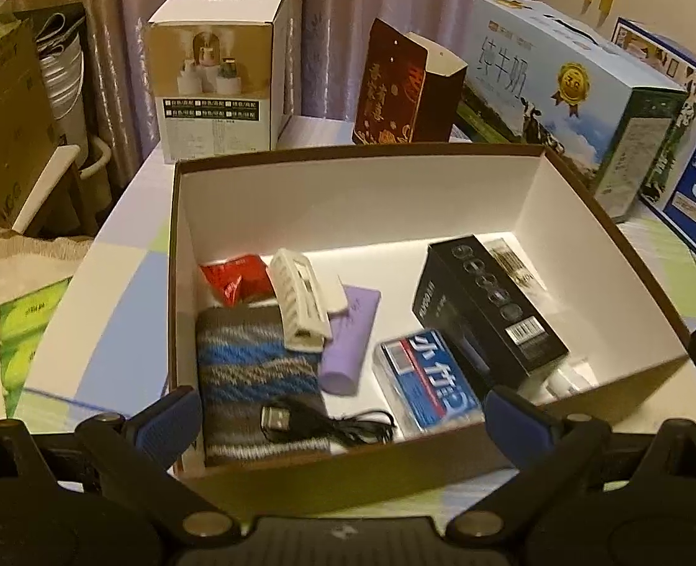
am i right that the point at (402, 16) is further from camera than the point at (423, 438) Yep
am i right that the point at (308, 17) is further from camera than the point at (559, 53) Yep
am i right that the point at (624, 406) is further from camera than the point at (391, 5) Nope
Give me the direct distance from the point at (624, 406) to the point at (402, 16). (Unit: millimetres) Around 1239mm
Distance, the point at (446, 260) to the point at (559, 53)? (Unit: millimetres) Around 290mm
